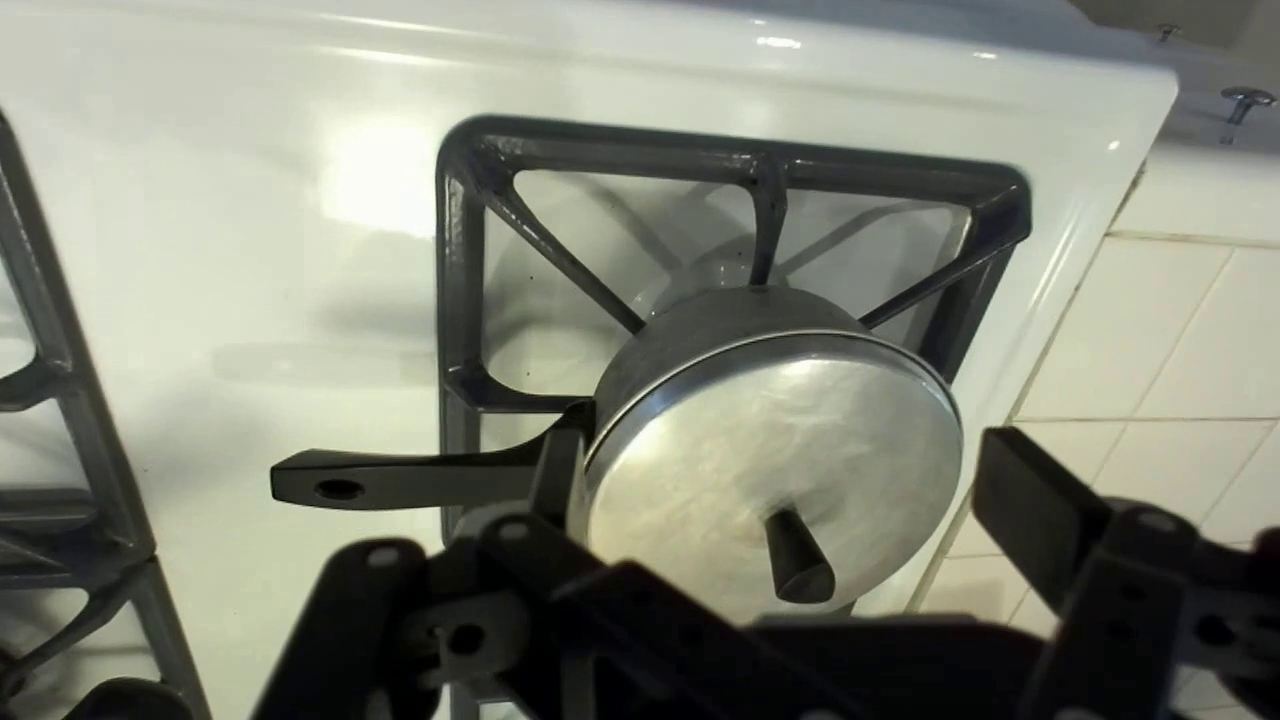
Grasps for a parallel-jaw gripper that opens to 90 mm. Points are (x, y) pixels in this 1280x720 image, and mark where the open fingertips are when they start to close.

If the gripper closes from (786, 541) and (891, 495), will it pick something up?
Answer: No

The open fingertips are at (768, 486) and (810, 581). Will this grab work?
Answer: Yes

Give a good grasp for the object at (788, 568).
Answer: [[732, 560], [837, 516]]

